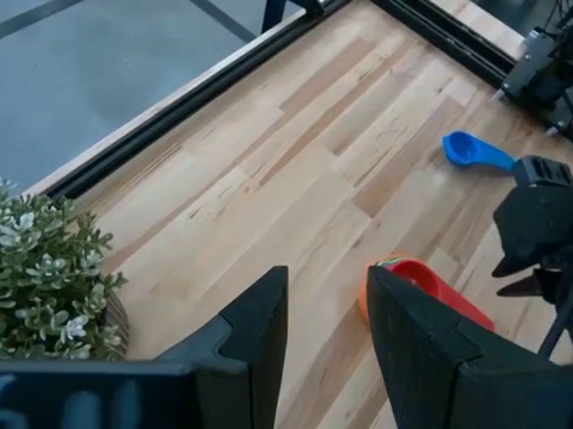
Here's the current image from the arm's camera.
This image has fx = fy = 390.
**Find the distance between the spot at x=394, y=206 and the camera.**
Approximately 20.5in

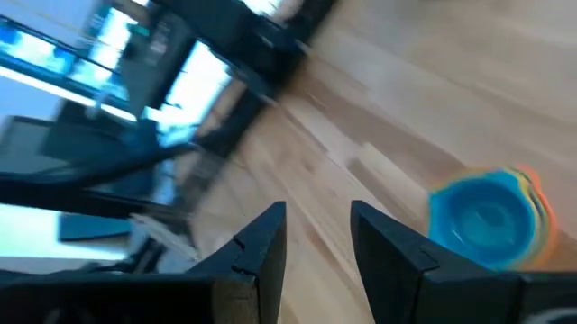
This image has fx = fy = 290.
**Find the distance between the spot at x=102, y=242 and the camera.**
Approximately 106.9in

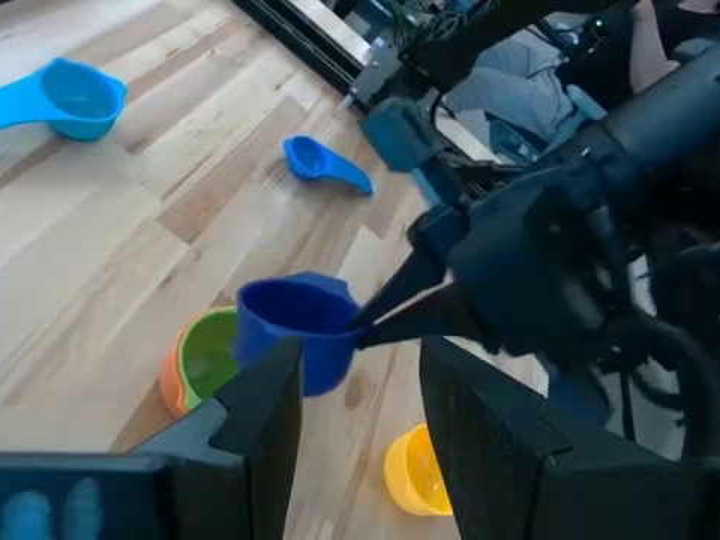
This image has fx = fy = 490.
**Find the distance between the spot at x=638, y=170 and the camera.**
Approximately 7.8in

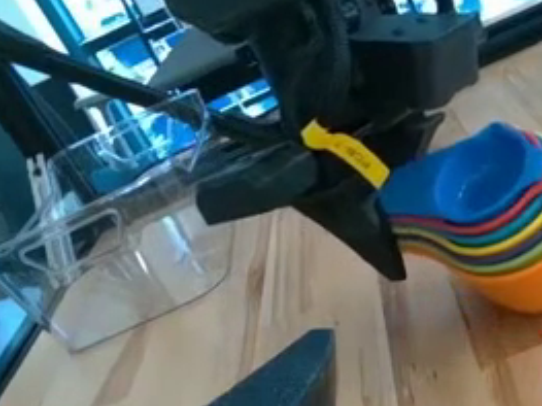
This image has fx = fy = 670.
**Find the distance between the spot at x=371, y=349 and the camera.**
Approximately 14.7in

